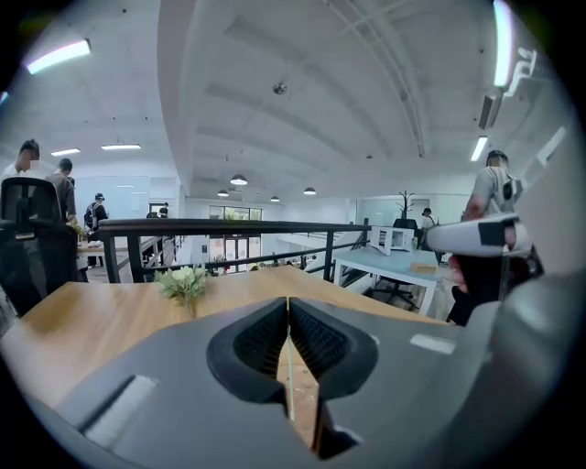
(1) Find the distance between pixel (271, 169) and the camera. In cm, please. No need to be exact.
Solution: 622 centimetres
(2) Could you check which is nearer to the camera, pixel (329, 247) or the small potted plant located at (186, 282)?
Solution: the small potted plant located at (186, 282)
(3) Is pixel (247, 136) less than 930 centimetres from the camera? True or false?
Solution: true
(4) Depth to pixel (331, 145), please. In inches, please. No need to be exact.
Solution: 174 inches
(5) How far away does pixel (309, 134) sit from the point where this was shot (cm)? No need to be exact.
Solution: 387 centimetres
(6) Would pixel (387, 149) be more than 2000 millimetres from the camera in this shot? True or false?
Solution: true
